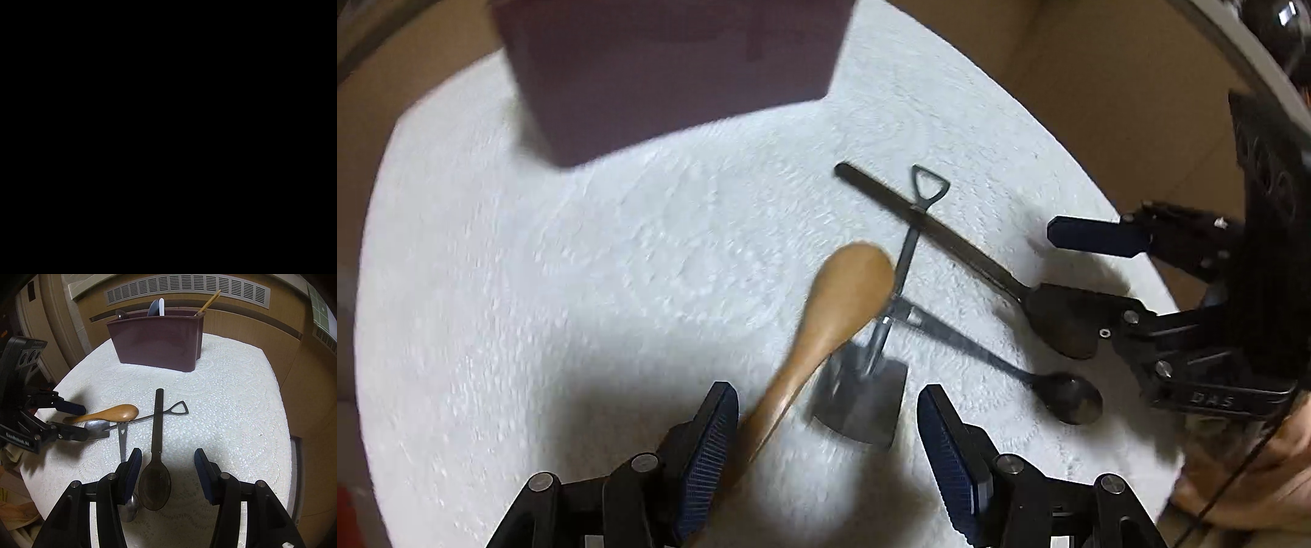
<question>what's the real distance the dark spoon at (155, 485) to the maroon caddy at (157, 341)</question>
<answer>Looks like 8.3 inches.</answer>
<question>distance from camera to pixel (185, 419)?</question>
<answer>That's 6.6 inches.</answer>
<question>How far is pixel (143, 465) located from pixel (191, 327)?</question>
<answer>That's roughly 7.8 inches.</answer>
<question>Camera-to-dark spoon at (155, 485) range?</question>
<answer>Maybe 4.5 inches.</answer>
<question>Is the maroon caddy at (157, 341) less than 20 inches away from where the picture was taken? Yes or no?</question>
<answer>Yes.</answer>
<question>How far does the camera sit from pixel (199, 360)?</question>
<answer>9.8 inches, roughly.</answer>
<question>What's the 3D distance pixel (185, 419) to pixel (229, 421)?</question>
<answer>The distance is about 2.3 inches.</answer>
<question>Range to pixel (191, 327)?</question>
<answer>Estimated at 6.1 inches.</answer>
